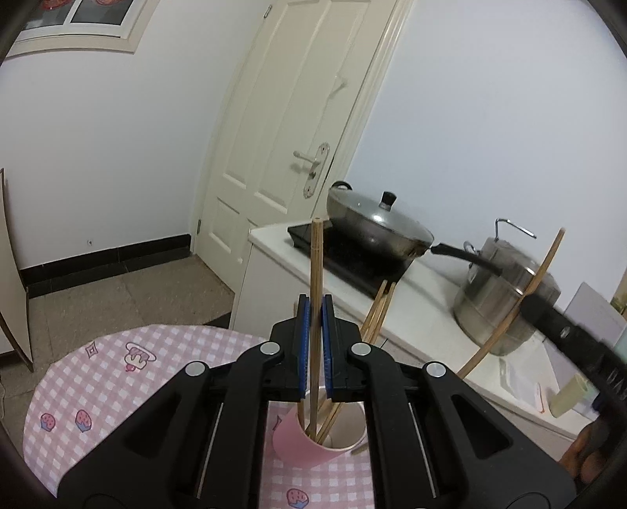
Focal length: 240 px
- Tell me how far into the scene the spot at pixel (312, 156) sits, measured from the camera. I need it in centimetres.
= 99.8
- What's the as-the-crow-flies distance from the spot at pixel (178, 196) to the spot at pixel (312, 156) in centimetres?
= 99.7
- From the viewpoint of this shot, is the spot at pixel (214, 171) under 270 centimetres away? Yes or no?
= yes
- Between the spot at pixel (178, 196) and the spot at pixel (144, 112), which is nearer the lens?
= spot at pixel (144, 112)
- Determine the distance from the spot at pixel (479, 67) to the spot at pixel (144, 112). I need it in centimetres.
= 157.9
- Say the depth of the spot at pixel (282, 77). I need it in centimetres.
= 101.7
- How much distance lies between the spot at pixel (322, 58) and the spot at pixel (282, 77), point to point in centimetres?
= 23.9
